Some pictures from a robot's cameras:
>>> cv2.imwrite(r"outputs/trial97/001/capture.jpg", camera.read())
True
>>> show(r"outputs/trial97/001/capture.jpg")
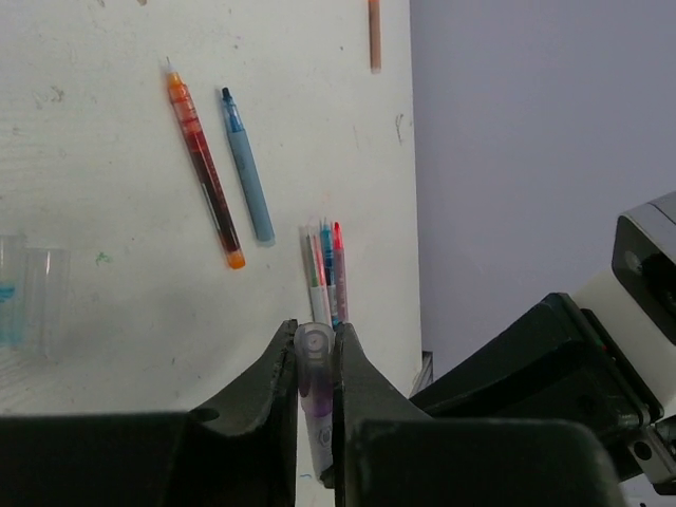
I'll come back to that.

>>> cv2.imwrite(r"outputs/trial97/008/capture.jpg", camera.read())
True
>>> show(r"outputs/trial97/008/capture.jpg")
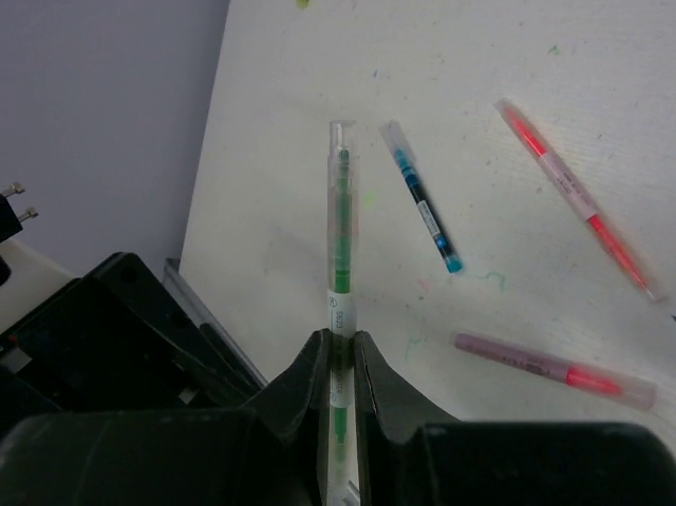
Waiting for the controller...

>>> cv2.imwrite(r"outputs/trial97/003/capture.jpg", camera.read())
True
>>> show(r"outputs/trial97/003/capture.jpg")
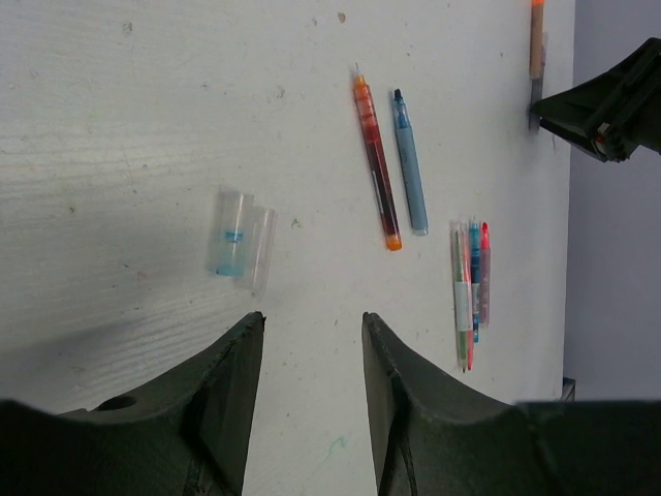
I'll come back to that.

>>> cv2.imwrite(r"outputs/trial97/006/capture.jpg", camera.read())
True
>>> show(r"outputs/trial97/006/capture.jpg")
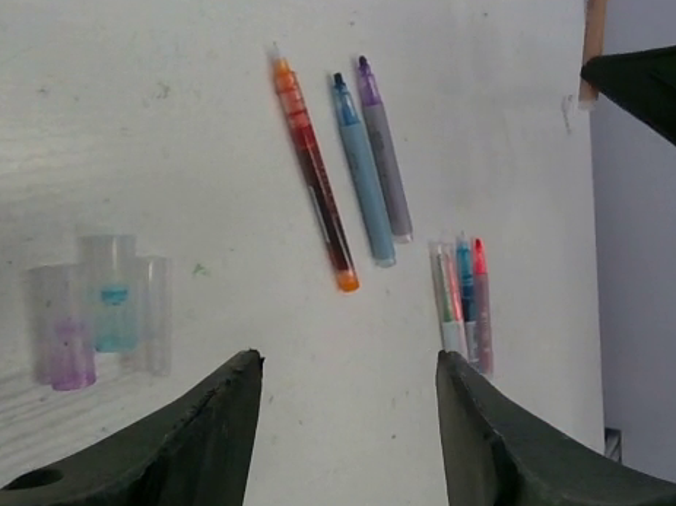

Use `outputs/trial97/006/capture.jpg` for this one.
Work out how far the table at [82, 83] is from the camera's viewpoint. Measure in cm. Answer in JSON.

{"answer_cm": 19.0}

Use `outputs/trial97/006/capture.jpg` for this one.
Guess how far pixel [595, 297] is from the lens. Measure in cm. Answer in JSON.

{"answer_cm": 67.5}

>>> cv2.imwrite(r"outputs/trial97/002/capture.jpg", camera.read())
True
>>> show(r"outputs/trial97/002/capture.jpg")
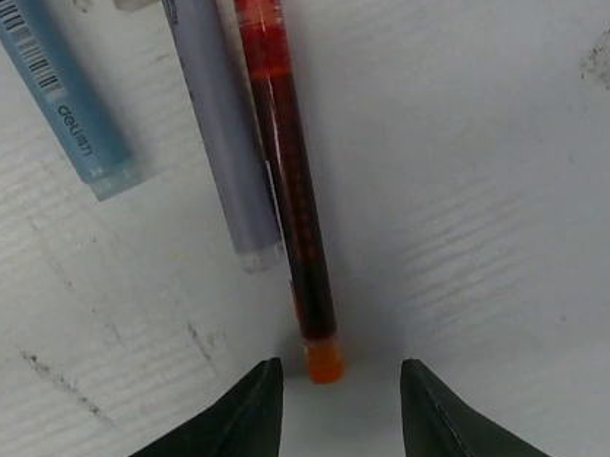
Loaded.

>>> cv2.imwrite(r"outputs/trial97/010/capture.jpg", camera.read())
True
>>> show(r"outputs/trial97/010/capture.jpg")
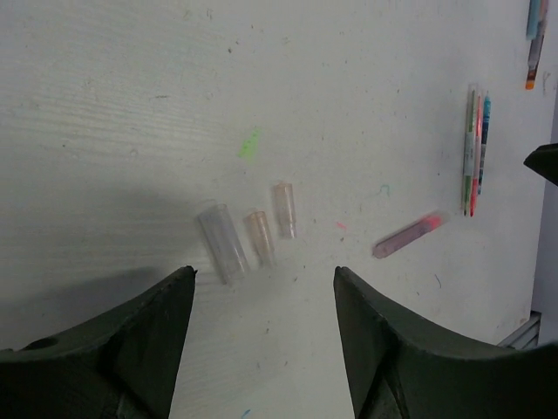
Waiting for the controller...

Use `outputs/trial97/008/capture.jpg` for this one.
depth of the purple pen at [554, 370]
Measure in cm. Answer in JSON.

{"answer_cm": 24.0}

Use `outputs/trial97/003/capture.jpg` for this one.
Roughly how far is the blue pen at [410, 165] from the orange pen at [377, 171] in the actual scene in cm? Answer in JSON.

{"answer_cm": 3.6}

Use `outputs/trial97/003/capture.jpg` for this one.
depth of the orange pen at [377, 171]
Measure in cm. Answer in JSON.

{"answer_cm": 26.0}

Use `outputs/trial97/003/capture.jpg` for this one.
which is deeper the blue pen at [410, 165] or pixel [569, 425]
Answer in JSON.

{"answer": "blue pen at [410, 165]"}

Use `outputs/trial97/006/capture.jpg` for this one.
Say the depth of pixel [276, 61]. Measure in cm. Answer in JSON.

{"answer_cm": 25.7}

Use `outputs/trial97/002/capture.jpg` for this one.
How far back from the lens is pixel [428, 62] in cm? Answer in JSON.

{"answer_cm": 13.5}

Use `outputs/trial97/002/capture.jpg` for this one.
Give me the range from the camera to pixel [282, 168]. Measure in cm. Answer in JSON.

{"answer_cm": 13.1}

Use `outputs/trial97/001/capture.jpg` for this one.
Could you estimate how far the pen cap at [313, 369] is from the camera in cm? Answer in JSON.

{"answer_cm": 12.8}

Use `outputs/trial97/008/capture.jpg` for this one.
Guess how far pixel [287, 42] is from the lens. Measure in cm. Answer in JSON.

{"answer_cm": 47.9}

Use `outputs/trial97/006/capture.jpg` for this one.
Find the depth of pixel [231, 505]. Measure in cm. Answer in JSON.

{"answer_cm": 11.5}

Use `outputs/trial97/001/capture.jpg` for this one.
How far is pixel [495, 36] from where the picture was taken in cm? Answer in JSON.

{"answer_cm": 63.9}

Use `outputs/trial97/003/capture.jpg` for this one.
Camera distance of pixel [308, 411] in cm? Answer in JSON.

{"answer_cm": 23.7}

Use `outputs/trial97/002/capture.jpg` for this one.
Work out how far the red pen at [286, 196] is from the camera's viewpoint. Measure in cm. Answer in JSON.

{"answer_cm": 13.3}

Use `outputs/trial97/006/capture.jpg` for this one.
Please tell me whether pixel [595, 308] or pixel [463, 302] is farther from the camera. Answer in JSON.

{"answer": "pixel [595, 308]"}

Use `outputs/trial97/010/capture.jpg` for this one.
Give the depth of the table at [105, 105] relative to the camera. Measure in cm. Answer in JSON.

{"answer_cm": 13.7}

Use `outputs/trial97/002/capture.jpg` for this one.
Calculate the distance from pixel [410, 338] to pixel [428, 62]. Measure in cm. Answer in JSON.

{"answer_cm": 7.0}

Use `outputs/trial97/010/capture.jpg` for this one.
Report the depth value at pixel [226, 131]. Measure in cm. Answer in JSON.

{"answer_cm": 17.6}

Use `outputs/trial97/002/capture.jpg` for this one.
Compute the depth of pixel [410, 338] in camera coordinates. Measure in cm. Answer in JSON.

{"answer_cm": 15.1}

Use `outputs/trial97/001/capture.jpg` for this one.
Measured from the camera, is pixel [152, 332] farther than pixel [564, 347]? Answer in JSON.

{"answer": true}

